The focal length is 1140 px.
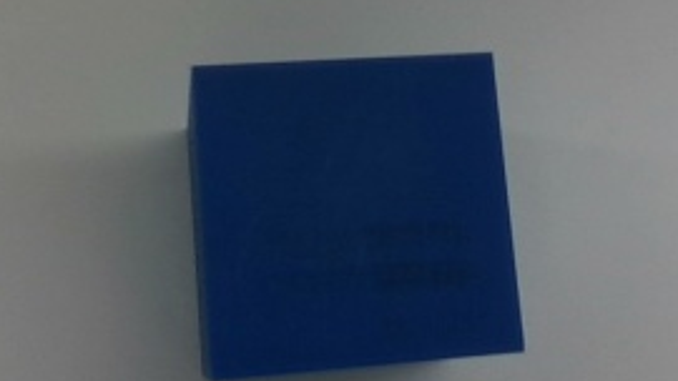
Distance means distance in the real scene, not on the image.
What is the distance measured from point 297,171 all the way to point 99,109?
0.062m

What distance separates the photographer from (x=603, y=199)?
0.241 m

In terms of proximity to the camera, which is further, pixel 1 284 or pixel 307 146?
pixel 1 284

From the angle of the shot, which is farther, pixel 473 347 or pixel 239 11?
pixel 239 11

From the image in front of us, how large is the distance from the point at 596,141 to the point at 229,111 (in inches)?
3.60

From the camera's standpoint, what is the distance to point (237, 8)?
0.236 metres

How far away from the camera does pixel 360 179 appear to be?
0.616 feet

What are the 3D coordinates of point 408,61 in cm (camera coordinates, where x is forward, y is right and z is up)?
(19.1, 1.2, 2.2)

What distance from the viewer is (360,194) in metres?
0.187

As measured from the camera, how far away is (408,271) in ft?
0.615

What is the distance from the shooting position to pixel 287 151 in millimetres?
187

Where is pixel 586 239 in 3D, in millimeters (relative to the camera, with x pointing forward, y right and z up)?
(240, 52, -10)

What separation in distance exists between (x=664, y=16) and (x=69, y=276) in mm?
138

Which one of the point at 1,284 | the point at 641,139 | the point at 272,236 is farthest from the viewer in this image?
the point at 641,139

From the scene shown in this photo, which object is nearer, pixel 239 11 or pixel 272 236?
pixel 272 236

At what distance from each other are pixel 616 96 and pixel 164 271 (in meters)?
0.103

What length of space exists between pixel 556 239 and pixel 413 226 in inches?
2.39

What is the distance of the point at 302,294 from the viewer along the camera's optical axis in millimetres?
185

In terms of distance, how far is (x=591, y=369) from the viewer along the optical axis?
0.774ft

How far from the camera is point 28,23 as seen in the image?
231mm

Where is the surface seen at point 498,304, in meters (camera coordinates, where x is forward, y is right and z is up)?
(0.189, 0.026, -0.019)

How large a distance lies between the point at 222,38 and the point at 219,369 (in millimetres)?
80

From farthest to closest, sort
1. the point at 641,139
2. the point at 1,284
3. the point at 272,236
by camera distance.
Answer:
1. the point at 641,139
2. the point at 1,284
3. the point at 272,236
